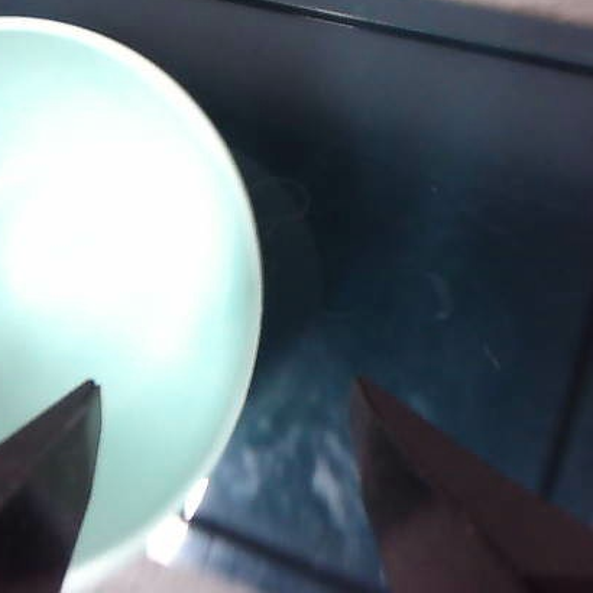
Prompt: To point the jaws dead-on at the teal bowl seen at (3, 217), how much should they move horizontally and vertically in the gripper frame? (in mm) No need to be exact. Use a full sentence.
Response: The end effector points straight at the teal bowl seen at (3, 217) after shifting 66 mm left and 9 mm up.

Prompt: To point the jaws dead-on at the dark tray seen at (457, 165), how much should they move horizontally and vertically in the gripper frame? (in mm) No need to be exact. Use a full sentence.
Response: The end effector points straight at the dark tray seen at (457, 165) after shifting 61 mm right and 29 mm up.

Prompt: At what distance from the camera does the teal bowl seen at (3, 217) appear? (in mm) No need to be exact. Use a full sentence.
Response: In camera coordinates, the teal bowl seen at (3, 217) has a depth of 194 mm.

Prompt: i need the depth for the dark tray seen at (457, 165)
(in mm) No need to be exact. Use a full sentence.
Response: Relative to the camera, the dark tray seen at (457, 165) sits at a depth of 171 mm.

